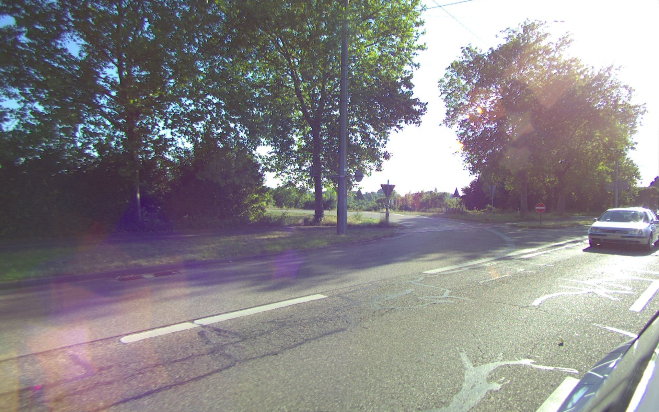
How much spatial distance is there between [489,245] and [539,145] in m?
19.0

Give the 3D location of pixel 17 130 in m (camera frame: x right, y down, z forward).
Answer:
(-9.96, -2.21, 11.03)

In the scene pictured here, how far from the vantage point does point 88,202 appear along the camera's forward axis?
14286mm

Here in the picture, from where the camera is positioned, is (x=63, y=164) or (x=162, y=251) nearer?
(x=162, y=251)

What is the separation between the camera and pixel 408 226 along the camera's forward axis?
24.6 m

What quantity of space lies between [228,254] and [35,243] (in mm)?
7129

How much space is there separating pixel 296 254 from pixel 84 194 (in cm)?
1028

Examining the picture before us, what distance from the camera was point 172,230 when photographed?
1615 cm

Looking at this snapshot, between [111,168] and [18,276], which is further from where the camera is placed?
[111,168]

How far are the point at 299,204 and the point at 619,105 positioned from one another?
45070mm

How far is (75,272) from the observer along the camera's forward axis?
670cm

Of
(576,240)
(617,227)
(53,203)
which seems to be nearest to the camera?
(617,227)

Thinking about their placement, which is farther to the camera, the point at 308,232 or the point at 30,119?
the point at 308,232

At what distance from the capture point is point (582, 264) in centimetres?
830

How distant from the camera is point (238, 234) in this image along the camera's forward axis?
48.6 feet

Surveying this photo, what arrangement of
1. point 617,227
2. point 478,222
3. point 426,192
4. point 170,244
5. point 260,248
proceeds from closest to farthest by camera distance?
point 260,248, point 170,244, point 617,227, point 478,222, point 426,192

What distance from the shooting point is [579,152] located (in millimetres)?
36220

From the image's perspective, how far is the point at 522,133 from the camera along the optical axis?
26997 mm

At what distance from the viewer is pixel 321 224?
22.5 meters

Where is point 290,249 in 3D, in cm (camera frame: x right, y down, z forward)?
(-109, 143, 1066)

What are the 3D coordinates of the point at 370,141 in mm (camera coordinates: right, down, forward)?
(2629, -3345, 19629)

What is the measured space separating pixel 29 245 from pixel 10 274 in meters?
5.98

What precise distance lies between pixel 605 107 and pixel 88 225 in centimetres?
4400
